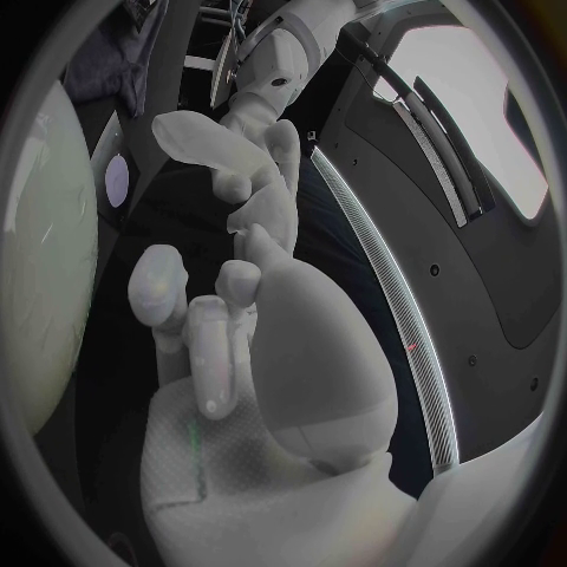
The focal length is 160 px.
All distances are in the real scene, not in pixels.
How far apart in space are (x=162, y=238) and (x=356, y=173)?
6.087 feet

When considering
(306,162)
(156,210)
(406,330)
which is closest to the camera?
(156,210)

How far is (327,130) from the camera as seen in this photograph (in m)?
1.911

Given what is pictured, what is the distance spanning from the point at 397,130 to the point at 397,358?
1.647 m

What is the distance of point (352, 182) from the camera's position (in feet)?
5.076

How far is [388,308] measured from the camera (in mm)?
1102

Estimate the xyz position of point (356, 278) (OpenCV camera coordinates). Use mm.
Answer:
(580, -27, 1113)

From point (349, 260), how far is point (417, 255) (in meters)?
0.566

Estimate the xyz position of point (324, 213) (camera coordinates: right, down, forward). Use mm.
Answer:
(424, -522, 1401)

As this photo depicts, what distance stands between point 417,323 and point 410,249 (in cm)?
45.9

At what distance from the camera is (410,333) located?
0.926m

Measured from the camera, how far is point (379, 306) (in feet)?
3.517

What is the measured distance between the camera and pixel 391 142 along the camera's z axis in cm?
108.5

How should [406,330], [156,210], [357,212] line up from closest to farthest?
[156,210] < [406,330] < [357,212]

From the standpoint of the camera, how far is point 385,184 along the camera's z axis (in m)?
1.185

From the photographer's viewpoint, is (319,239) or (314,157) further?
(314,157)

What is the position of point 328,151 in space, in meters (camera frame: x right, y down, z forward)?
(0.709, -1.488, 1.901)

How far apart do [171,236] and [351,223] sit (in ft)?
5.236

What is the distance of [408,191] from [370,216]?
42.0cm

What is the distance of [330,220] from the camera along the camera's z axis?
1380 mm

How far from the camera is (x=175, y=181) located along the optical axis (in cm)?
79.9

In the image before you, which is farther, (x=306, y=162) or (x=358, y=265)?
(x=306, y=162)

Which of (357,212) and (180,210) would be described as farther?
(357,212)
